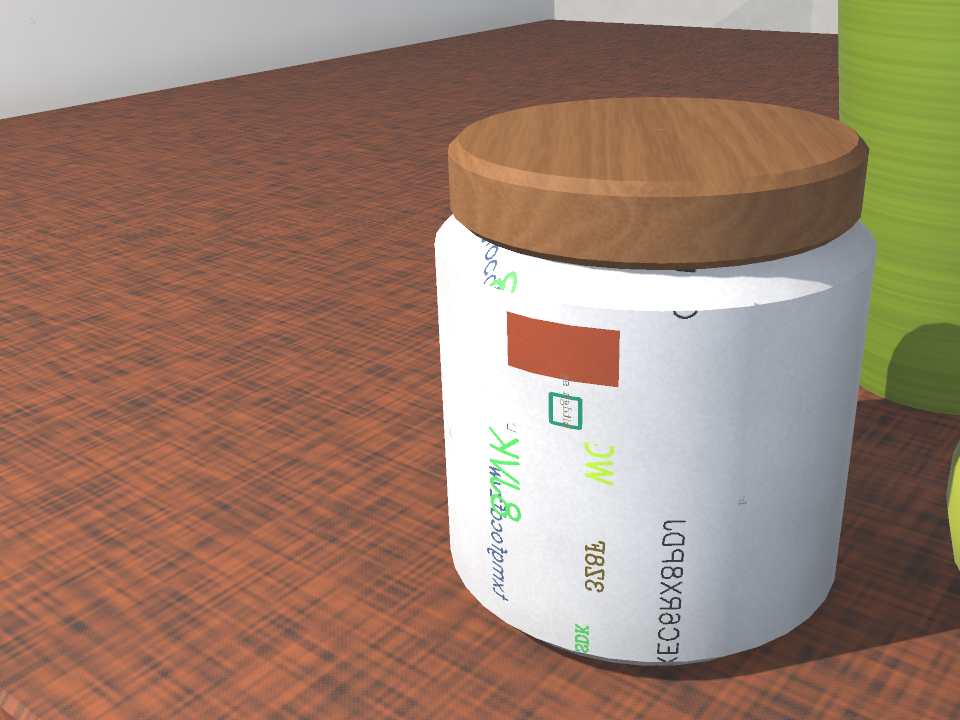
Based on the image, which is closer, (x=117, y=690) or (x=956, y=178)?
(x=117, y=690)

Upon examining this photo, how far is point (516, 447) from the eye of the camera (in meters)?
0.191

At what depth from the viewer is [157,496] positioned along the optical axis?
0.271m

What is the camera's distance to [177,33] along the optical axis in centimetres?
87.2

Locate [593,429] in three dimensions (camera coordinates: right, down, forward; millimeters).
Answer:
(20, 12, 181)

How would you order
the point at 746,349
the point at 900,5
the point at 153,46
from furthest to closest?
the point at 153,46
the point at 900,5
the point at 746,349

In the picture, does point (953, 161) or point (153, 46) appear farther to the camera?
point (153, 46)

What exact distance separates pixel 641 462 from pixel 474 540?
46 millimetres

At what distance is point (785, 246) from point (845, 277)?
0.60 inches

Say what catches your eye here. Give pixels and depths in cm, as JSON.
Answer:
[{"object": "jar", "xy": [652, 369], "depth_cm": 17.3}]

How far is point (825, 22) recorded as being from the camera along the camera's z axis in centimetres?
295.9

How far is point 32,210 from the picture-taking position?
0.534 meters

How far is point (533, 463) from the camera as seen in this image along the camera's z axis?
0.621 feet

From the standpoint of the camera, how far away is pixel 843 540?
243 mm

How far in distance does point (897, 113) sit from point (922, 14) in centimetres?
2.6

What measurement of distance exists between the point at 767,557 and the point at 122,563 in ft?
0.481

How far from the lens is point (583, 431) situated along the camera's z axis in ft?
0.595

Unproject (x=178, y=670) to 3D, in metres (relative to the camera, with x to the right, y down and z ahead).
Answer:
(-0.061, 0.062, 0.209)
